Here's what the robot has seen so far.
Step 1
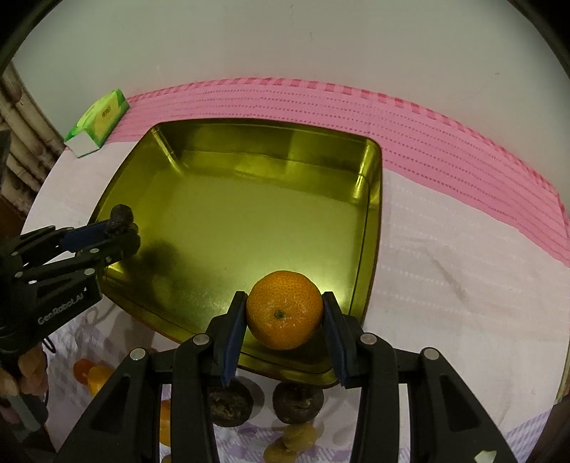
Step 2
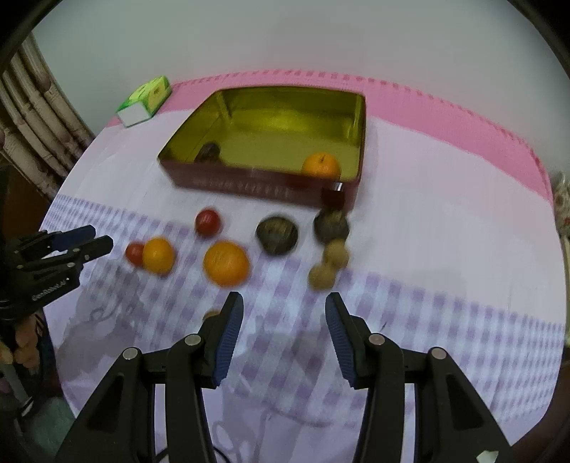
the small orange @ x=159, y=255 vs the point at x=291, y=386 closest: the point at x=291, y=386
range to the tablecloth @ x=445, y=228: 0.195 m
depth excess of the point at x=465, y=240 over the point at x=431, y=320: 0.025 m
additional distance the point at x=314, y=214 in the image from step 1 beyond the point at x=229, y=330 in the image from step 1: 0.099 m
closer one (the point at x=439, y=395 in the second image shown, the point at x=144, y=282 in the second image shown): the point at x=439, y=395 in the second image shown
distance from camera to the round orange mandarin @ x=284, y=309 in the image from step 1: 0.096 m
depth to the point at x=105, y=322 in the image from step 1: 0.156 m
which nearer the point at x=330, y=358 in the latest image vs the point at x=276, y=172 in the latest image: the point at x=330, y=358 in the latest image
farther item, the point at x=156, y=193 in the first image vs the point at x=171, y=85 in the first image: the point at x=171, y=85 in the first image
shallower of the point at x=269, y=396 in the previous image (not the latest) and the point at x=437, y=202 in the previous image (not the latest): the point at x=269, y=396 in the previous image (not the latest)
